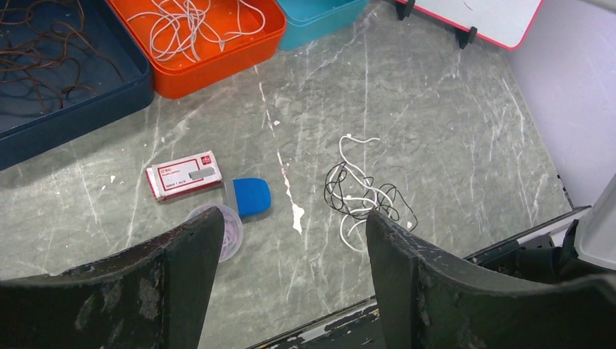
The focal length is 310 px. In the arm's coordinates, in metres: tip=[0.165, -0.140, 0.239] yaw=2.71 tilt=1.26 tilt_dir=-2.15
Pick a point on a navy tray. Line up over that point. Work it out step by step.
Navy tray: pixel (73, 120)
Going straight down, the gripper lands at: (217, 255)
Gap right in the picture ≈ -0.153 m
Gap up in the picture ≈ 0.115 m
Picture right, in the arm's axes = (cos(yaw), sin(yaw)) = (cos(2.71), sin(2.71)) = (-0.908, 0.418)
Picture up, in the arm's axes = (-sin(yaw), cos(yaw)) = (-0.418, -0.908)
Move = gap right * picture right + gap up * picture up = -0.153 * (-0.908, 0.418) + 0.115 * (-0.418, -0.908) = (0.091, -0.168) m
Goal = tip + move = (0.165, -0.140) + (0.091, -0.168) = (0.256, -0.308) m
Length of the move = sqrt(0.091^2 + (-0.168)^2) = 0.191 m
Lined up before moving (within 0.02 m)? 0.191 >= 0.02, so no
